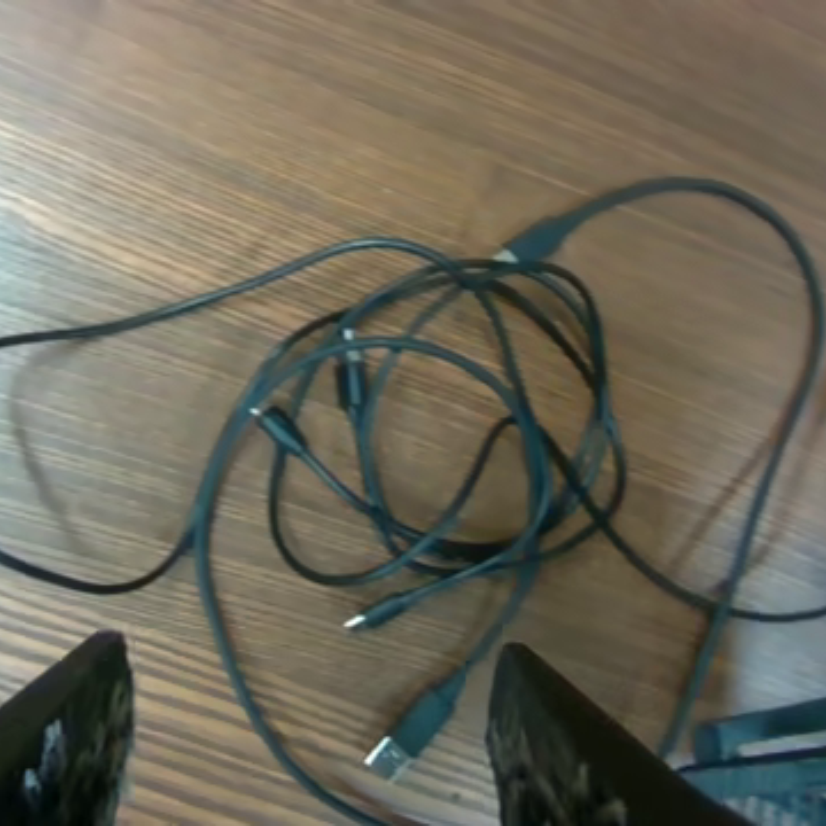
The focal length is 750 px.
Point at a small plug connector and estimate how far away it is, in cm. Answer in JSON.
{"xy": [407, 737], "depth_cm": 28.2}
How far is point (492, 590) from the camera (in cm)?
29.7
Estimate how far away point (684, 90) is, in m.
0.322
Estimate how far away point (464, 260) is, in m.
0.300
